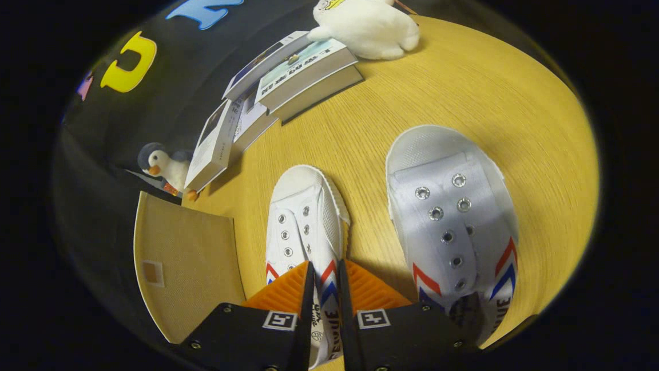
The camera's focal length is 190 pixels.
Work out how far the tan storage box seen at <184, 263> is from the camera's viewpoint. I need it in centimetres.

17.6 centimetres

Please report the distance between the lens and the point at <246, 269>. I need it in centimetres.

25.1 centimetres

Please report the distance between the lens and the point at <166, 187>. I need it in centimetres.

42.6 centimetres

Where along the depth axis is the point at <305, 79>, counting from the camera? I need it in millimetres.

230 millimetres

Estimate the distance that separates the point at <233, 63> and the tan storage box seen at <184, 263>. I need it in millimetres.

679 millimetres

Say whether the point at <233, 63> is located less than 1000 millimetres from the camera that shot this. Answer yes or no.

yes

